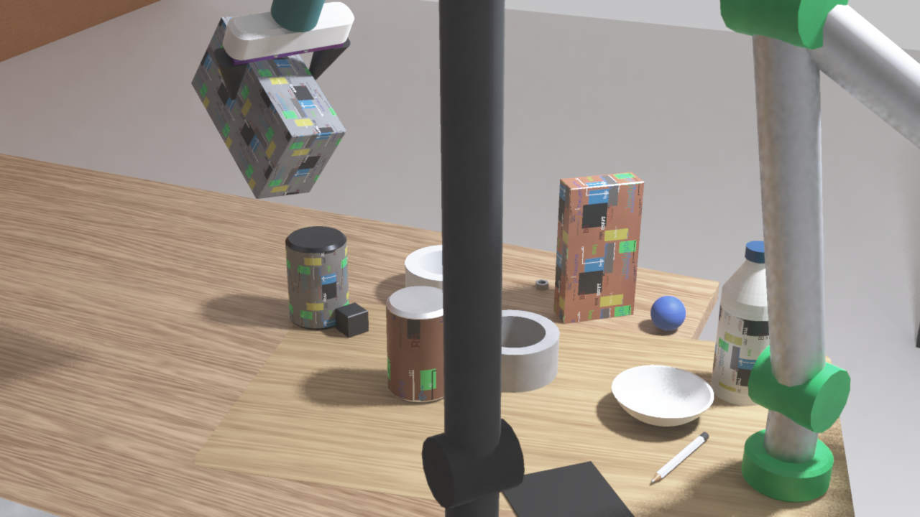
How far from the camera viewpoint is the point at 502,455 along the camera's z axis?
0.89m

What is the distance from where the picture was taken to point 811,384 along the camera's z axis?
3.395 feet

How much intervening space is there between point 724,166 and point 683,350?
2536 millimetres

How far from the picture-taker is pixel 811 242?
954mm

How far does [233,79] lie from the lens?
1.12 meters

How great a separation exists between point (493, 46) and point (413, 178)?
9.510ft

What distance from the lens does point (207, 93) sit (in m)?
1.22

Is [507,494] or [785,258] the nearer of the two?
[785,258]

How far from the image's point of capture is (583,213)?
1353 millimetres

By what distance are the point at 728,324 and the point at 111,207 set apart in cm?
98.5

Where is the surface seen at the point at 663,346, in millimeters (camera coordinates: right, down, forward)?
(243, 105, 1359)

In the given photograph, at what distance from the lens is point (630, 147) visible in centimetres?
394.0

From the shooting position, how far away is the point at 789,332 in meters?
1.01

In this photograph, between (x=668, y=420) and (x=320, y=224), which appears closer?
(x=668, y=420)

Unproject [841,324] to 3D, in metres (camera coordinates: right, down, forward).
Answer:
(0.925, 0.161, 2.762)

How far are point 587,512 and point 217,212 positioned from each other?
0.88 metres

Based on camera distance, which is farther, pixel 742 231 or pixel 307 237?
pixel 742 231
